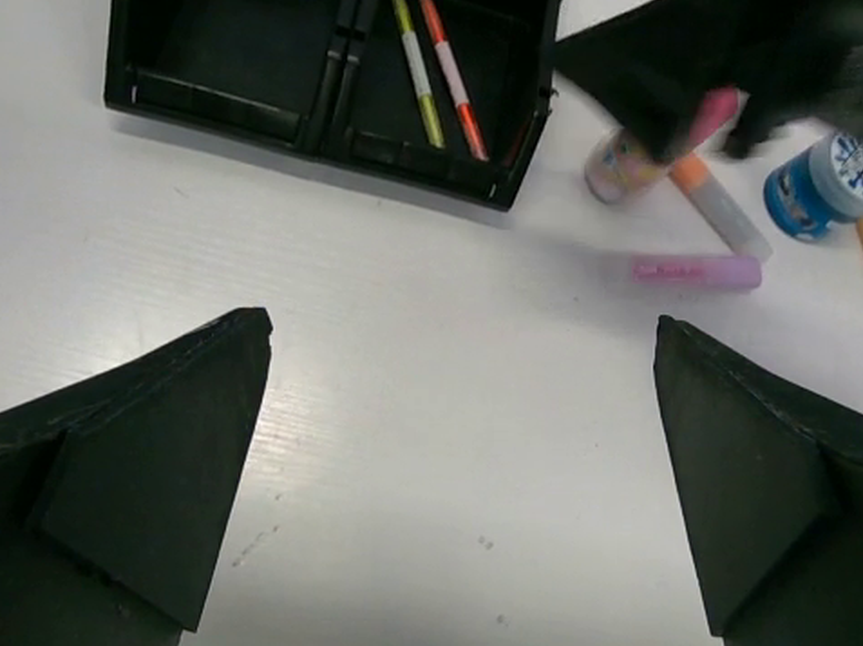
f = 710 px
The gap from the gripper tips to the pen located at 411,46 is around 14.6 in.
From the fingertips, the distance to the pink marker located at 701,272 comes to 14.6 in.
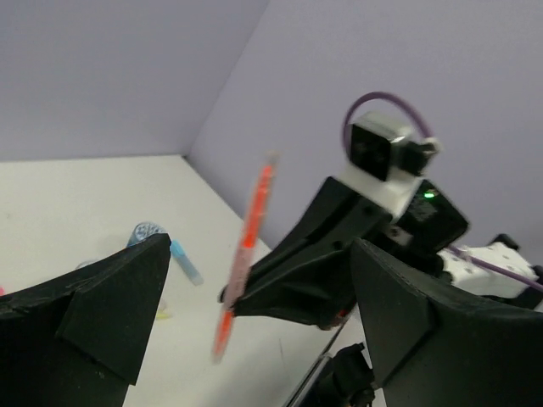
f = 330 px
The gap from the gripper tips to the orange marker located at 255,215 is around 0.9 in.
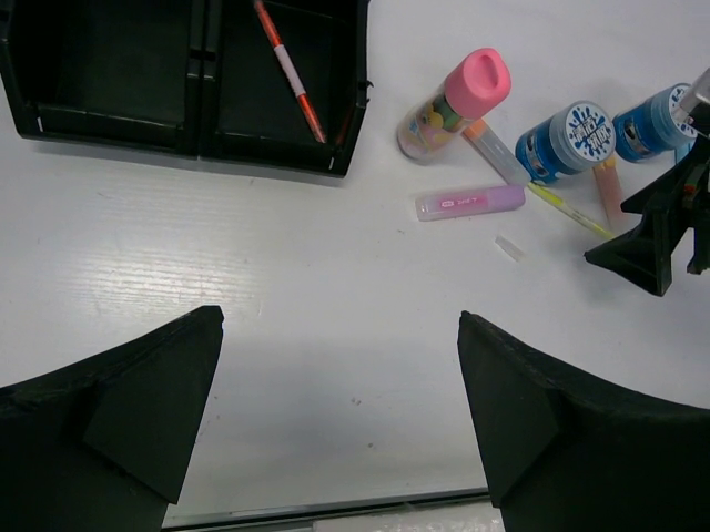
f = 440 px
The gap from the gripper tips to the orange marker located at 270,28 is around 13.4 in.
